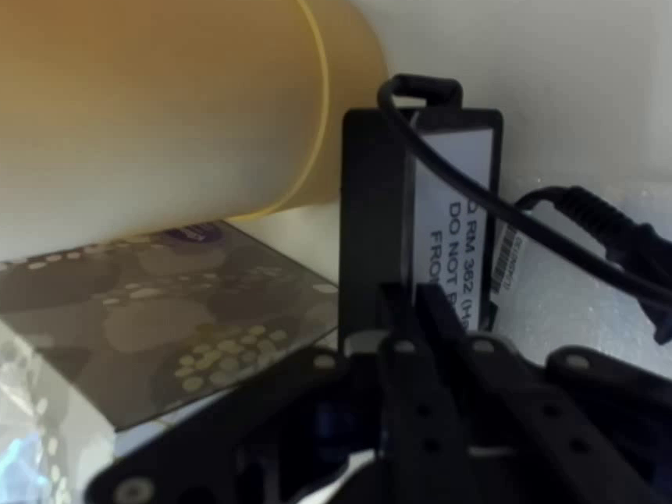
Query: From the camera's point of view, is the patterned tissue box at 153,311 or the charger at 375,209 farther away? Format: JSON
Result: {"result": "patterned tissue box"}
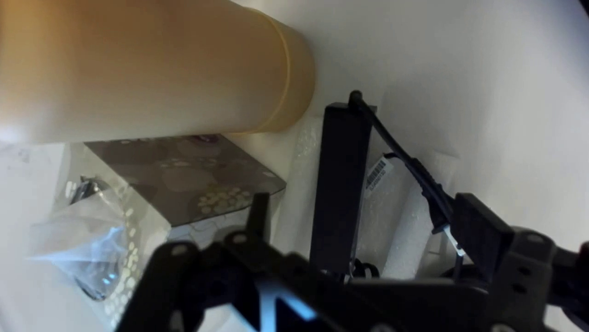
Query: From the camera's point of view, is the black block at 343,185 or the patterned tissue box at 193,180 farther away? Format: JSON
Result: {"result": "patterned tissue box"}
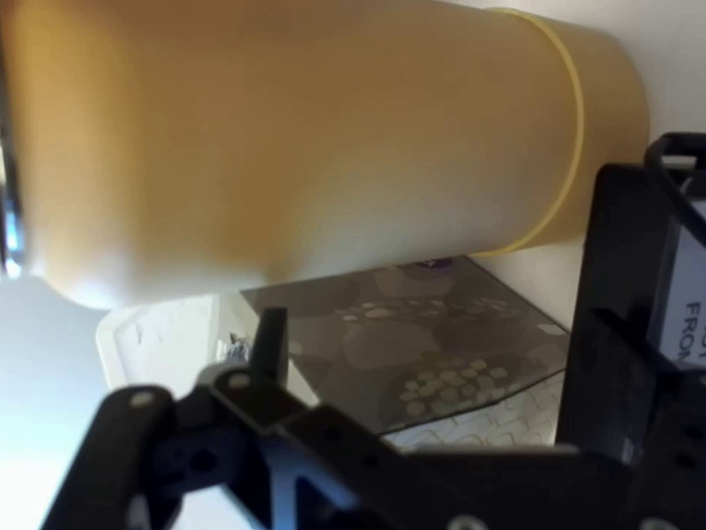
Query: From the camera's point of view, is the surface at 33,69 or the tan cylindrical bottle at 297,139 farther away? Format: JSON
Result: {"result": "tan cylindrical bottle at 297,139"}
